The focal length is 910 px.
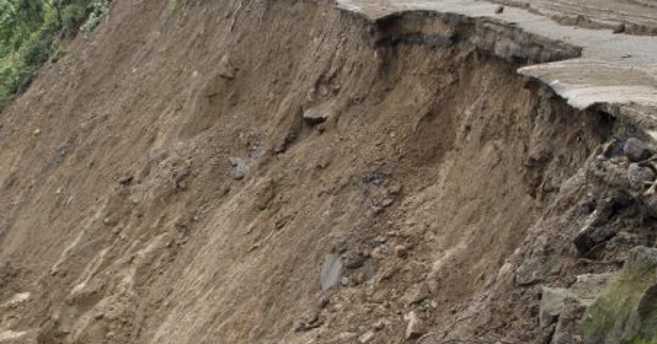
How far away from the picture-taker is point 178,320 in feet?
38.9

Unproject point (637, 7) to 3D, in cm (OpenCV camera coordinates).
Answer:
(473, -252, 1479)

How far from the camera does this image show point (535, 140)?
8.85 meters

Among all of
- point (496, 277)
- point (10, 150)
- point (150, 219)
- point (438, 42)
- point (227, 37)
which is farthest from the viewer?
point (10, 150)

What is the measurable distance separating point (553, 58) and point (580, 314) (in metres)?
5.09

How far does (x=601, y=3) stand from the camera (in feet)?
50.4

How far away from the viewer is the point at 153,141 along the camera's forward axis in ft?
57.0

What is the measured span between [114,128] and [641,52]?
11476 millimetres

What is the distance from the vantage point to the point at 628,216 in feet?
21.4

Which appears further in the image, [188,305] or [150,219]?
[150,219]

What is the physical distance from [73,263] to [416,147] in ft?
22.5

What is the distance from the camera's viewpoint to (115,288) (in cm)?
1375

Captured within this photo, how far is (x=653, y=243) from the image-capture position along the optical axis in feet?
20.4

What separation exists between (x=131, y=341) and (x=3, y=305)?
4.15 meters

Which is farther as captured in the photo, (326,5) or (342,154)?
(326,5)

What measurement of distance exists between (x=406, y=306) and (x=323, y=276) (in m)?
1.82

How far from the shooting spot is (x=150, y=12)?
23.0m

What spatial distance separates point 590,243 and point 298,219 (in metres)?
5.71

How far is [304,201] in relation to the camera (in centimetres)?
1217

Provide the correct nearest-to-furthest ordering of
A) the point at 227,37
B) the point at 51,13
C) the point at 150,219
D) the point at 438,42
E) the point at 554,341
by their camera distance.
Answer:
the point at 554,341
the point at 438,42
the point at 150,219
the point at 227,37
the point at 51,13

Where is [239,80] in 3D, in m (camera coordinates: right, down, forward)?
(-1.64, -1.67, 16.68)

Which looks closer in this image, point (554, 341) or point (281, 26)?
point (554, 341)

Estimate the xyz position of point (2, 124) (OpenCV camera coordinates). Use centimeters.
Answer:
(-887, -132, 2415)
